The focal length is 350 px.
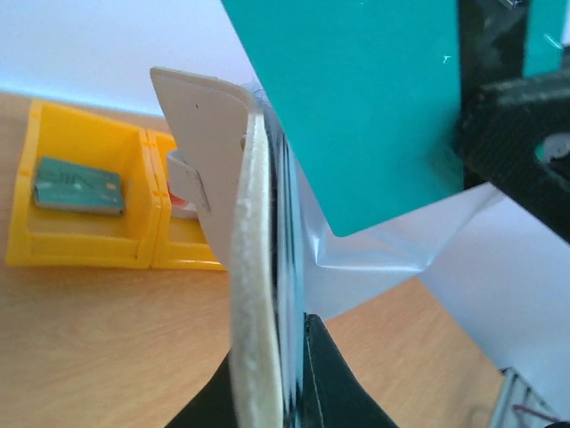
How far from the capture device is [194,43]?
59.5 cm

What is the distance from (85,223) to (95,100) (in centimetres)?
28.4

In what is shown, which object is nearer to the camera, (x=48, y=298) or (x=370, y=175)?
(x=370, y=175)

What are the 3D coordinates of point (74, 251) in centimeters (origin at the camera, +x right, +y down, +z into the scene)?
(-19.0, 3.6, 31.6)

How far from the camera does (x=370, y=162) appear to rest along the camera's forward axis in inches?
3.06

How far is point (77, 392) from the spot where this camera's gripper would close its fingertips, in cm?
26.2

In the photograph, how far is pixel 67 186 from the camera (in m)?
0.39

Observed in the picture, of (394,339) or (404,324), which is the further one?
(404,324)

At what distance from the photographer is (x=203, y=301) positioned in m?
0.40

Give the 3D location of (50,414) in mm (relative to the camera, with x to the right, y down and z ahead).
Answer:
(-170, 148, 253)

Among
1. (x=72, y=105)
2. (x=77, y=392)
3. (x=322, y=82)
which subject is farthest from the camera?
(x=72, y=105)

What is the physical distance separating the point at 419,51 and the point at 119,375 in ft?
1.09

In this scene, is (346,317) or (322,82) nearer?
(322,82)

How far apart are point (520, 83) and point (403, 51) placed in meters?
0.03

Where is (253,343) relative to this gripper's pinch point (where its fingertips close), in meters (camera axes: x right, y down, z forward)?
(-0.006, -0.011, -0.036)

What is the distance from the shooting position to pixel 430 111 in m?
0.07

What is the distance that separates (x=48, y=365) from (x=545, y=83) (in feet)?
1.14

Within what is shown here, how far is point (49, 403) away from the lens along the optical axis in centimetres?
25.7

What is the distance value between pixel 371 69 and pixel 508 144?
0.03m

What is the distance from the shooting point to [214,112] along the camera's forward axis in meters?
0.11

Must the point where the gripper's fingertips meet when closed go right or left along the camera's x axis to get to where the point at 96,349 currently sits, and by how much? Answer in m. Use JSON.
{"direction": "left", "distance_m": 0.162}

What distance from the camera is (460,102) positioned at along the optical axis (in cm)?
7.1

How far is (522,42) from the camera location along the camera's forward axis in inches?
2.42

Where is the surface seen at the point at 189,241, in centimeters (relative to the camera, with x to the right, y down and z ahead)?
(-12.1, 3.9, 45.3)

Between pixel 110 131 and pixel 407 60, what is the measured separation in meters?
0.42

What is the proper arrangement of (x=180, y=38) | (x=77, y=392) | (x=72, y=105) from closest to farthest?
1. (x=77, y=392)
2. (x=72, y=105)
3. (x=180, y=38)

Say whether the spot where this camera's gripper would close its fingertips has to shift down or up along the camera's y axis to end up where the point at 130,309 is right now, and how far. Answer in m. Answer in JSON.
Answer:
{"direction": "down", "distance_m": 0.064}
